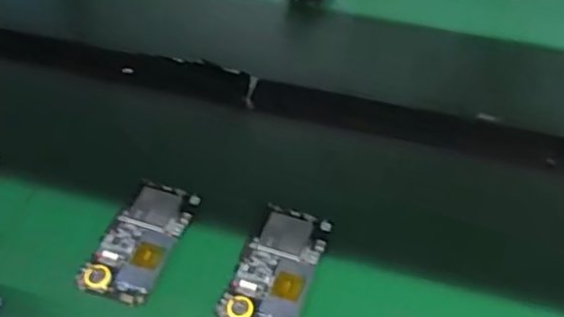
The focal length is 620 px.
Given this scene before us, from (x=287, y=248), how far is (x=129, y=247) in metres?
0.141

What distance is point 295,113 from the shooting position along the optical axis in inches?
26.85

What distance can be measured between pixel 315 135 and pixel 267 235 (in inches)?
6.09

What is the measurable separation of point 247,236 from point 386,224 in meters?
0.171

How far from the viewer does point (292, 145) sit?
0.667 meters

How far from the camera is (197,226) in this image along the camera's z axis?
0.570 m

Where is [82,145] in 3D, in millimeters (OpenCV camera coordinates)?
(-363, -24, 1131)

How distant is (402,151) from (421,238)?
0.095 meters

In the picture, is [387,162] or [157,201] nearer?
[157,201]

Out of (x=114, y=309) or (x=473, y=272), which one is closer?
(x=114, y=309)

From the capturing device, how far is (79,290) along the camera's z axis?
524 millimetres

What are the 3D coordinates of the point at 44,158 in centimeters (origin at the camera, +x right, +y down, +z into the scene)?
(-41.9, 0.1, 109.4)

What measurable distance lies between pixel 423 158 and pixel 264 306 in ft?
0.848

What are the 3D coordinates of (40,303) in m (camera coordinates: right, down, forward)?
(-0.201, 0.121, 0.515)

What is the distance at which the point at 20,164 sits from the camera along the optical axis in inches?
42.00

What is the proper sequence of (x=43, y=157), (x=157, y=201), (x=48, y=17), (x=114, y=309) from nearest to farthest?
(x=114, y=309)
(x=157, y=201)
(x=48, y=17)
(x=43, y=157)

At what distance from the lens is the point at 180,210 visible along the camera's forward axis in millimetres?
574

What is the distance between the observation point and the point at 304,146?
0.668 meters

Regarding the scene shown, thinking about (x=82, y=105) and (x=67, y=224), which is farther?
(x=82, y=105)

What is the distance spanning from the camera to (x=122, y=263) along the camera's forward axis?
542 millimetres

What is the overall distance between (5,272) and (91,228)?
0.080 m

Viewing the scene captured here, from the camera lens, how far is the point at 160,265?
543 millimetres

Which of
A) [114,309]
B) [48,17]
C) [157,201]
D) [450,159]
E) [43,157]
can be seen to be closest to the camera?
[114,309]
